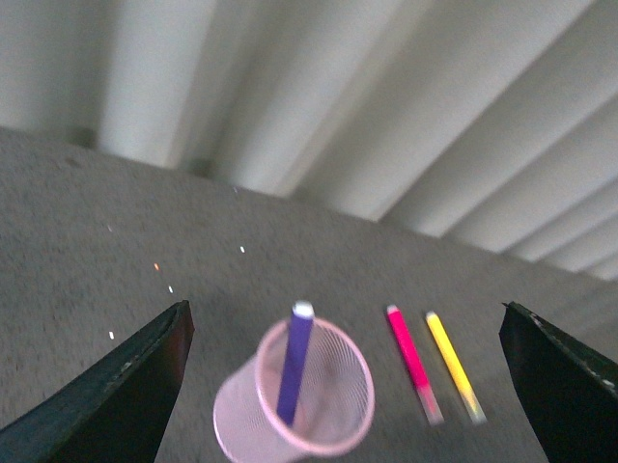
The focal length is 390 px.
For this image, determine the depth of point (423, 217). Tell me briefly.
62.8 centimetres or so.
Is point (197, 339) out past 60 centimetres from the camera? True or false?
False
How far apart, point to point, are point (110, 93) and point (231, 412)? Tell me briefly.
approx 32.0 centimetres
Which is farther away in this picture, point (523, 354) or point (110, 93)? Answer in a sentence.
Point (110, 93) is further.
